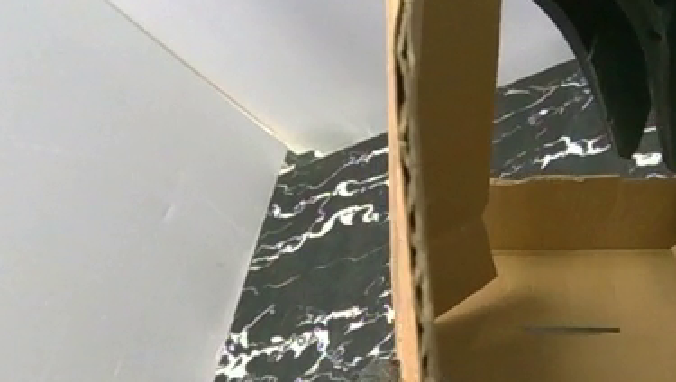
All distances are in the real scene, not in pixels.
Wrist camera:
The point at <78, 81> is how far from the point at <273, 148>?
0.239 meters.
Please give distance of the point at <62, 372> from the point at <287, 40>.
0.383 meters.
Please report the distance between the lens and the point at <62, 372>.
0.694 meters.
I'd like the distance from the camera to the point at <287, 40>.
0.814 meters.
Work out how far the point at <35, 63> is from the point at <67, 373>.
0.285 meters.
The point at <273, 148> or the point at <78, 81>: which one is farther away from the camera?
The point at <273, 148>.
